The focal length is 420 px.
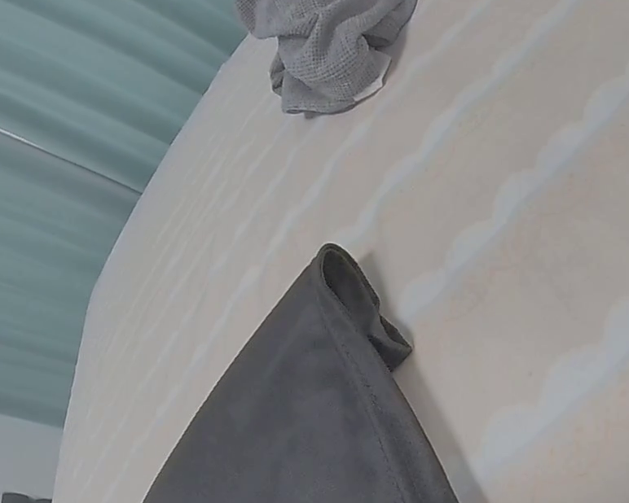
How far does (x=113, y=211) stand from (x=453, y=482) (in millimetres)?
1765

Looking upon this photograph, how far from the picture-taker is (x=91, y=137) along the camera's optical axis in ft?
4.892

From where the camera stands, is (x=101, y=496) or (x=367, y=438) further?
(x=101, y=496)

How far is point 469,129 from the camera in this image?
0.698ft

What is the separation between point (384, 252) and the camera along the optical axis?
0.711 ft

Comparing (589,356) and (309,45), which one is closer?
(589,356)

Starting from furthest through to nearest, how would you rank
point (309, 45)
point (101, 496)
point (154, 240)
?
point (154, 240), point (101, 496), point (309, 45)

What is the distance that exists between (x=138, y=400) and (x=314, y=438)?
37.6 cm

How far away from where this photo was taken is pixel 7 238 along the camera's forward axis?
1605mm

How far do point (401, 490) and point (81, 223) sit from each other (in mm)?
1820

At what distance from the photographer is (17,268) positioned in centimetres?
168.5

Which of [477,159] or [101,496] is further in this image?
[101,496]

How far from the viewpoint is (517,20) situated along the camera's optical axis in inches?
9.00

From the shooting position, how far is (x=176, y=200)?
0.759 metres

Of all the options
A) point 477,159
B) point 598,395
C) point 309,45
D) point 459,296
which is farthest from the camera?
point 309,45

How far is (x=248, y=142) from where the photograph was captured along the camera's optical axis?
0.527 meters

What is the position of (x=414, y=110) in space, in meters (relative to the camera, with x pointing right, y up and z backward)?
(0.059, 0.088, -0.262)

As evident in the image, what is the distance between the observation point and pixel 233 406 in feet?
0.715

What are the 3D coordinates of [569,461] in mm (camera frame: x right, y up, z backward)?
(76, -58, -99)

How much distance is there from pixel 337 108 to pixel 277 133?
4.83 inches

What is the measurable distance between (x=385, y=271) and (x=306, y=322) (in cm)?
4.8

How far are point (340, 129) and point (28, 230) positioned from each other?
68.38 inches

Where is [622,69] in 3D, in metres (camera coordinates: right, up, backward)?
(0.124, 0.087, -0.155)
